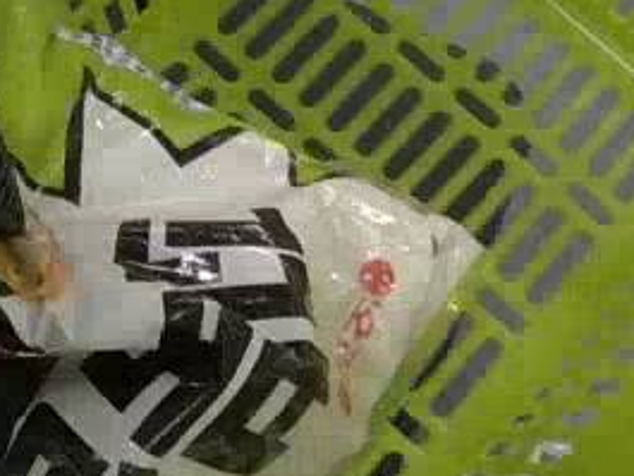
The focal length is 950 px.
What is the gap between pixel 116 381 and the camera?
189 mm

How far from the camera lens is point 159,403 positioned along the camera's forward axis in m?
0.187

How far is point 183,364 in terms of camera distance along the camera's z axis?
19.1cm

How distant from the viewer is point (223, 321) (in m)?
0.190

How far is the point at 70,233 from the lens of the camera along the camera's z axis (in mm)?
200

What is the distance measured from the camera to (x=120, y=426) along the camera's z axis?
0.186m

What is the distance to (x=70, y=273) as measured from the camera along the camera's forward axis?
0.187 m

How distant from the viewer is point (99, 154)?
21.9cm
